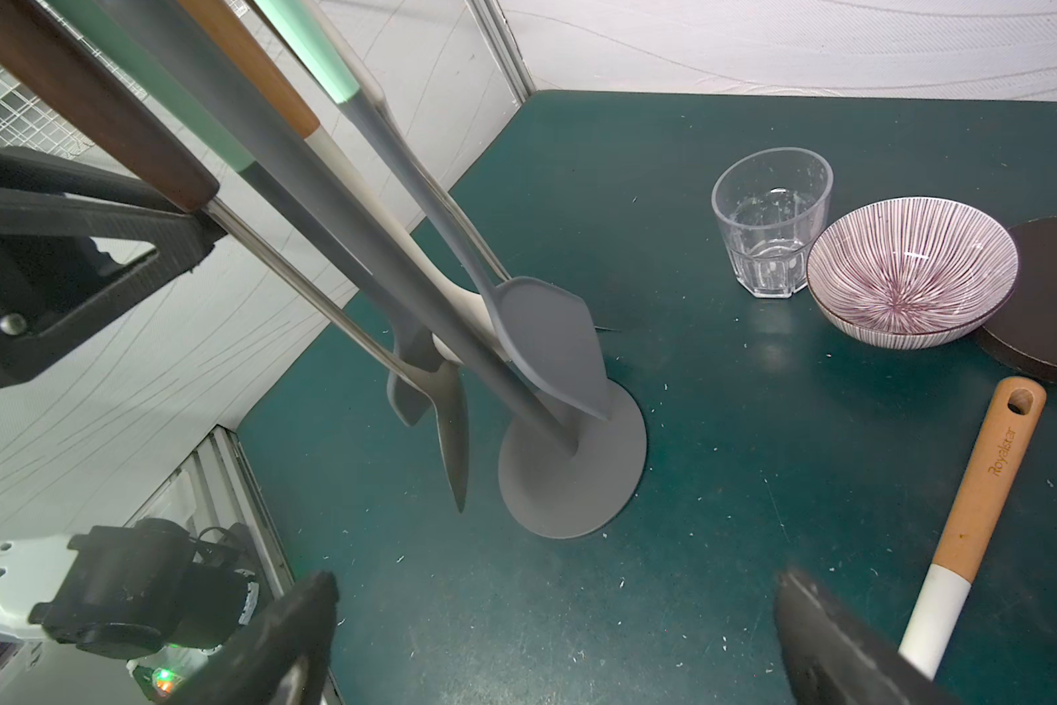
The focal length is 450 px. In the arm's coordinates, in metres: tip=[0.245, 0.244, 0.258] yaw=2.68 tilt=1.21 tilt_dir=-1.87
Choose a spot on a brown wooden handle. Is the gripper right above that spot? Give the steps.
Brown wooden handle: pixel (129, 137)
Spot straight below the gripper: (717, 699)
Offset right in the image ≈ -0.121 m
Offset up in the image ≈ 0.125 m
Image right, in the arm's axes = (cos(yaw), sin(yaw)) = (cos(2.68), sin(2.68)) = (-0.895, 0.445)
Image up, in the arm's axes = (-sin(yaw), cos(yaw)) = (-0.445, -0.895)
Move = offset right × image right + offset up × image up = -0.121 × (-0.895, 0.445) + 0.125 × (-0.445, -0.895) = (0.053, -0.166) m
Goal = tip + move = (0.245, 0.244) + (0.053, -0.166) = (0.298, 0.078) m
Length of the move = √(0.053² + (-0.166)²) = 0.174 m
Lined up (within 0.02 m)? 0.174 ≥ 0.02, so no
